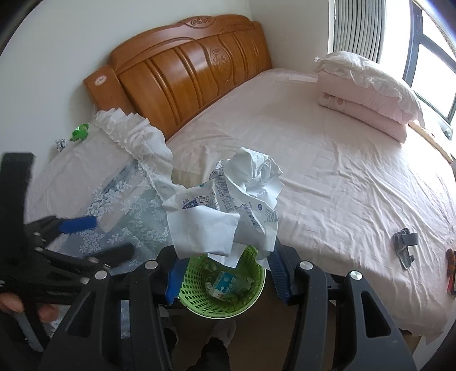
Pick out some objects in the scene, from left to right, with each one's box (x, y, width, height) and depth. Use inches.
white lace cloth: [25, 109, 159, 165], 12.6 in
wooden headboard: [84, 15, 187, 124], 27.8 in
green plastic basket: [179, 246, 87, 73], 19.2 in
white shoe: [209, 319, 28, 29], 27.8 in

